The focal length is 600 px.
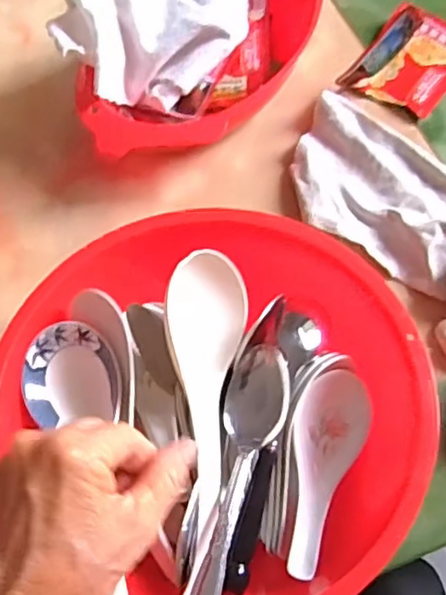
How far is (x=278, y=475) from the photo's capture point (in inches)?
13.78

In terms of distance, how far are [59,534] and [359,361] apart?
0.213 meters

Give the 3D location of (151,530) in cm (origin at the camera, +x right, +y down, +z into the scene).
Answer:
(-3.2, 10.2, 24.7)

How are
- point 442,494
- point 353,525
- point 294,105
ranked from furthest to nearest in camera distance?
point 294,105 → point 442,494 → point 353,525

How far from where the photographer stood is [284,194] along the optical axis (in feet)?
1.615

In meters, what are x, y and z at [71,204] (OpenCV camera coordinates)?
(-0.121, -0.066, 0.506)

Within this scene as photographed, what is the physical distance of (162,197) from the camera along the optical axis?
50.0 centimetres

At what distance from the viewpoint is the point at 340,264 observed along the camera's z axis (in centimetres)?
37.2

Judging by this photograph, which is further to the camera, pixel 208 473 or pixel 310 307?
pixel 310 307

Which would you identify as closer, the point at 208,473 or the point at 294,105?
the point at 208,473

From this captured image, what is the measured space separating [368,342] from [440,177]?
0.176 metres

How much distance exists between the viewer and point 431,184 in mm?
482

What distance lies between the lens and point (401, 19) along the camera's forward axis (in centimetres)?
50.2

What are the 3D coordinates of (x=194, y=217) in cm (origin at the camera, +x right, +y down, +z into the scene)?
(-1.8, -4.3, 39.0)

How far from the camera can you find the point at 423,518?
369 mm

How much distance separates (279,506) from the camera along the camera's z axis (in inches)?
13.47

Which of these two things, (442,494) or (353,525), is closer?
(353,525)

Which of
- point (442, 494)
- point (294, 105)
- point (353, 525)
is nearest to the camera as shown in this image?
point (353, 525)

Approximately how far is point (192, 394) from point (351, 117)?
0.892ft

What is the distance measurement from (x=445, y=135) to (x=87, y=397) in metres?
0.332

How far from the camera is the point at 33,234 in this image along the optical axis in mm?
495

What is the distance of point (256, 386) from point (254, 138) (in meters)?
0.238

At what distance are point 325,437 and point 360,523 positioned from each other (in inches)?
2.72
